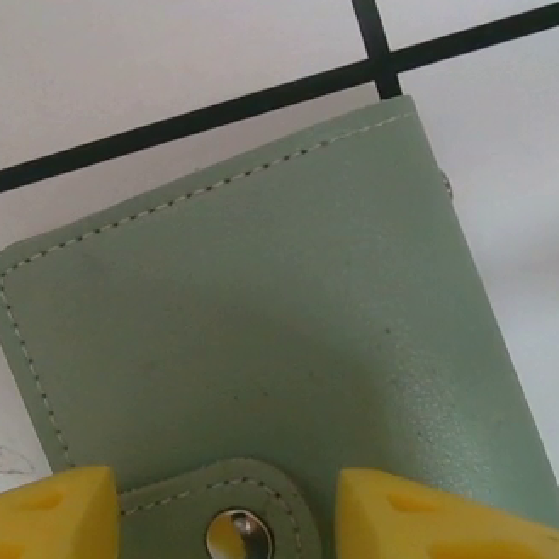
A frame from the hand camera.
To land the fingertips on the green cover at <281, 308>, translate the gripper 8 mm right, 22 mm up and 14 mm forward.
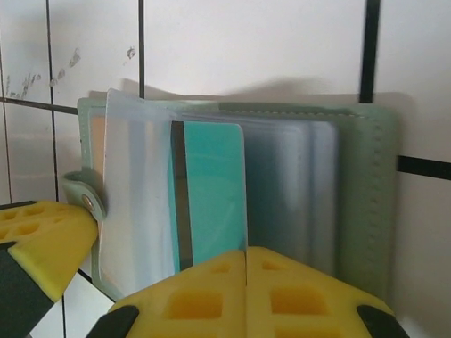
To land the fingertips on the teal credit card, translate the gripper 12 mm left, 8 mm up and 23 mm forward.
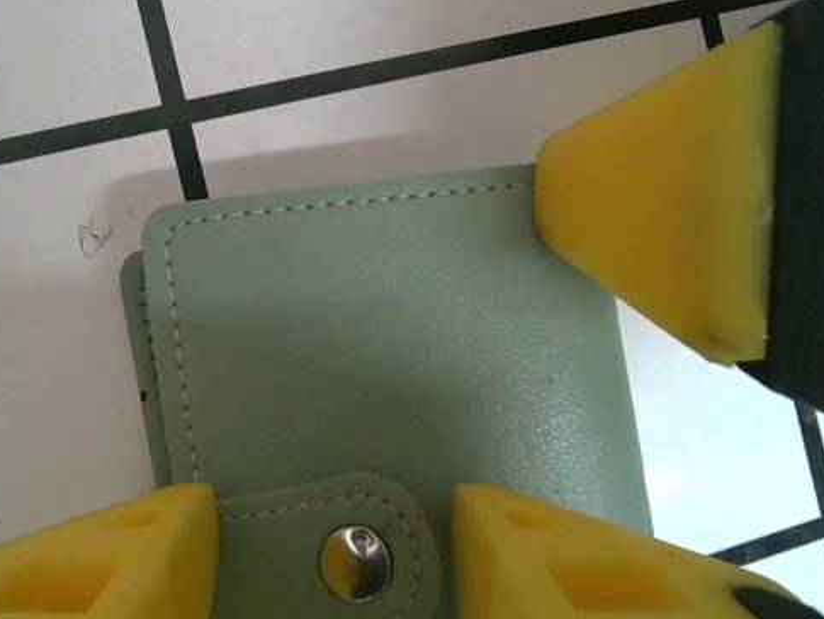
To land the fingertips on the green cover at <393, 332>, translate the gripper 8 mm right, 21 mm up and 14 mm forward.
